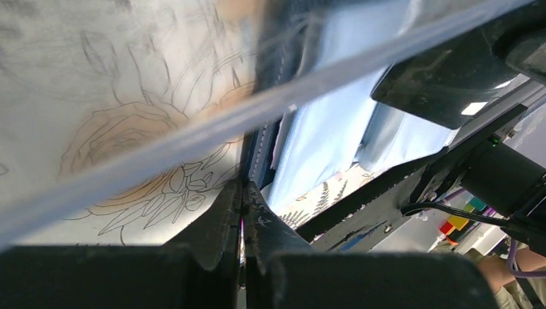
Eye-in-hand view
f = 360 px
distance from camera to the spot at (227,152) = 13.3 centimeters.
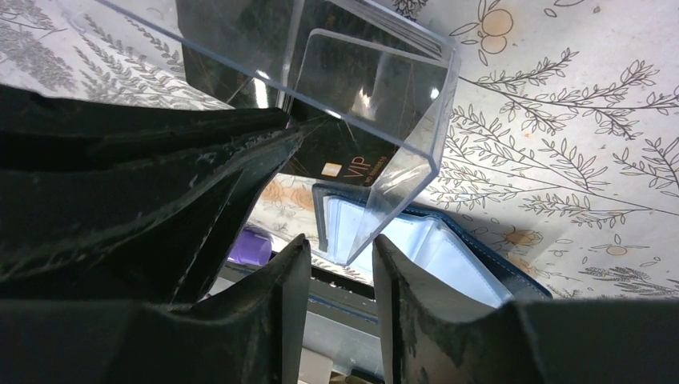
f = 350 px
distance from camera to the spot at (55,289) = 6.9 centimeters.
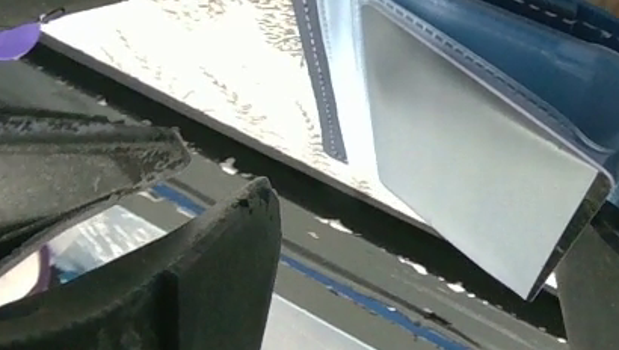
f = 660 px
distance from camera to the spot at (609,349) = 10.1 centimeters.
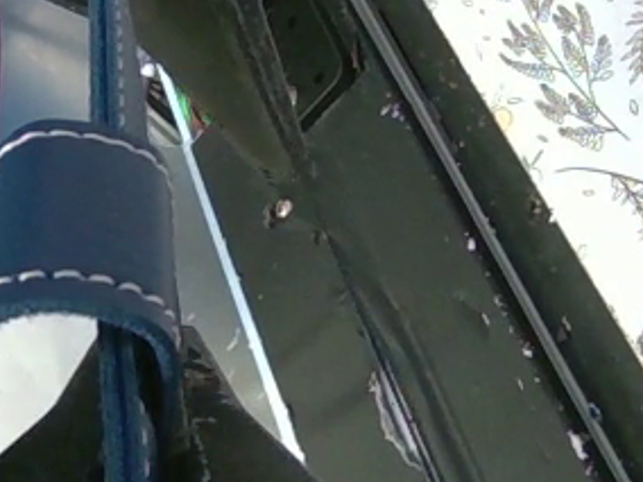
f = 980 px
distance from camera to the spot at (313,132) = 47.8 centimeters.
